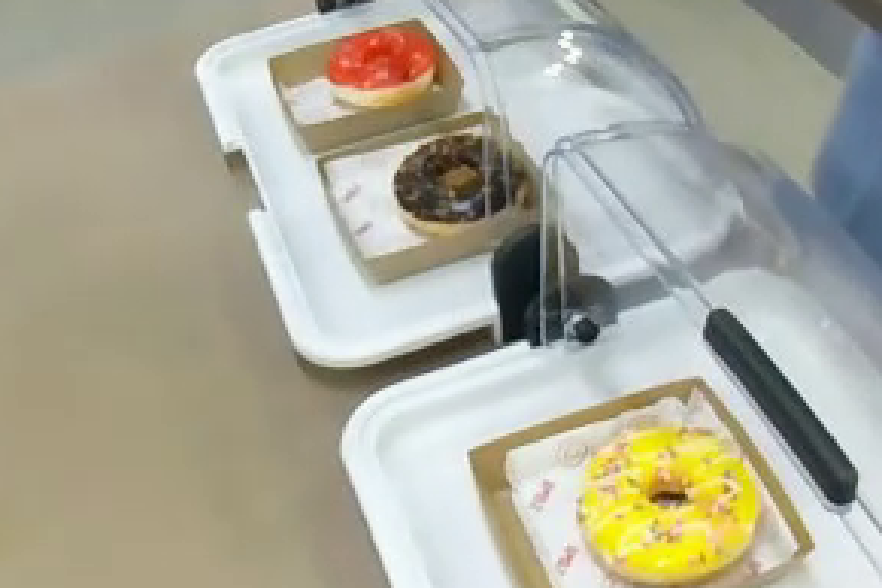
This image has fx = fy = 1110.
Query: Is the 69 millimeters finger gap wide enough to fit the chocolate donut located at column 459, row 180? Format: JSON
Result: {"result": false}
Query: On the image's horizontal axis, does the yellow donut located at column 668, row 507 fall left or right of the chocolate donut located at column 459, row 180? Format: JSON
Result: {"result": "right"}
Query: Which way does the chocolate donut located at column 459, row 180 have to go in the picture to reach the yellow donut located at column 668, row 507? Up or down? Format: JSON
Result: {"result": "down"}
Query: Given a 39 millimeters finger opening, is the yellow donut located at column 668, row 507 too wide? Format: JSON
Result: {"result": true}
